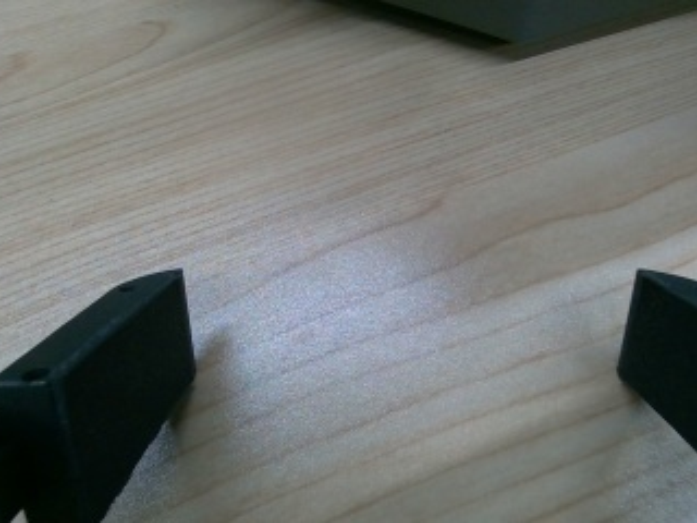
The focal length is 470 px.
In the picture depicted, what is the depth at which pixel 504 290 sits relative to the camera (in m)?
0.126

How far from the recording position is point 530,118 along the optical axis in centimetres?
15.4

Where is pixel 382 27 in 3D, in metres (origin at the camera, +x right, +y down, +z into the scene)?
(0.013, -0.088, 0.176)

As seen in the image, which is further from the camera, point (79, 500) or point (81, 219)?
point (81, 219)

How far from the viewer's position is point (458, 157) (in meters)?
0.147

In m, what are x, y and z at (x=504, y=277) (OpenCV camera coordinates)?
(0.042, 0.004, 0.128)

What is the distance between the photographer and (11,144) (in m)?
0.152

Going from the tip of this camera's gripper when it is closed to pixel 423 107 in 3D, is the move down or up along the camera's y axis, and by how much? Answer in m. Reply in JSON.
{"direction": "up", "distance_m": 0.059}

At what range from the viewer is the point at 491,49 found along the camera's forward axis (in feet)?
0.556

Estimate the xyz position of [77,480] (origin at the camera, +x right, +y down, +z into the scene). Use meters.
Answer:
(-0.036, 0.029, 0.063)

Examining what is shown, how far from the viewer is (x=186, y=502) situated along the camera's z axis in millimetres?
104

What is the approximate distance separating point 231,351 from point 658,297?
9.4cm

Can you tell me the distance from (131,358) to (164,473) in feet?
0.152

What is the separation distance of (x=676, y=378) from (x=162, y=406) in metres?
0.090

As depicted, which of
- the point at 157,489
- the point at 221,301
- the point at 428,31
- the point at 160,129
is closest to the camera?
the point at 157,489

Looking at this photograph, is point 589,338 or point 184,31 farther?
point 184,31

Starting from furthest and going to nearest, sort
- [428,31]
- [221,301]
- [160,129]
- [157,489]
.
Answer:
[428,31] → [160,129] → [221,301] → [157,489]

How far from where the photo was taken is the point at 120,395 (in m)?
0.072

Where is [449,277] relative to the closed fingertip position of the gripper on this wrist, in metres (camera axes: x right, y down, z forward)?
(0.015, -0.003, 0.015)

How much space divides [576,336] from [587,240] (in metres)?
0.030

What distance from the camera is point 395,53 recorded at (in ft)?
0.555

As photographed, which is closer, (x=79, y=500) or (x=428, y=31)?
(x=79, y=500)

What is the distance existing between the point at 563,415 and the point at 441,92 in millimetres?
108

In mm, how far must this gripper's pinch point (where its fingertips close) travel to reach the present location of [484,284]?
28

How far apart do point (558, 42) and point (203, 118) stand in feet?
0.425

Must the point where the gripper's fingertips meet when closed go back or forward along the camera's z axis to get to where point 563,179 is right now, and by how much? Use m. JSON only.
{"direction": "forward", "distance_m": 0.029}

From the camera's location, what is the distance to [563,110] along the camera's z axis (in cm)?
15.5
